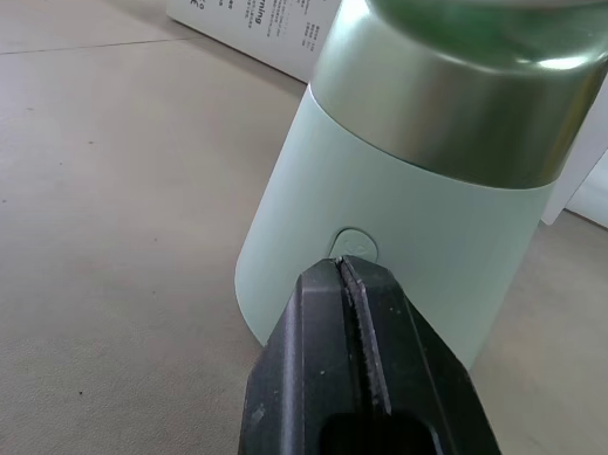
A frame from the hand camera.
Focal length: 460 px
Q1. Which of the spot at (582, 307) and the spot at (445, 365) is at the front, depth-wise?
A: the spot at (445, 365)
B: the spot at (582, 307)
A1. A: the spot at (445, 365)

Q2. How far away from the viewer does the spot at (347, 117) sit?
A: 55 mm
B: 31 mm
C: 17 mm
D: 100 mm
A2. D: 100 mm

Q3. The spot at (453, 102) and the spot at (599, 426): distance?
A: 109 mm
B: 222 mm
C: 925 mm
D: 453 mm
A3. A: 109 mm

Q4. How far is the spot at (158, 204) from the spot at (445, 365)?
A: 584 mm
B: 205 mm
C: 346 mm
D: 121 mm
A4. D: 121 mm

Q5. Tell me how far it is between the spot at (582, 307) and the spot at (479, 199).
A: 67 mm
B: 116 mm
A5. B: 116 mm

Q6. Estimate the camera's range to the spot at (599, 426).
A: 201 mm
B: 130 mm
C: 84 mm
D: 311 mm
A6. B: 130 mm

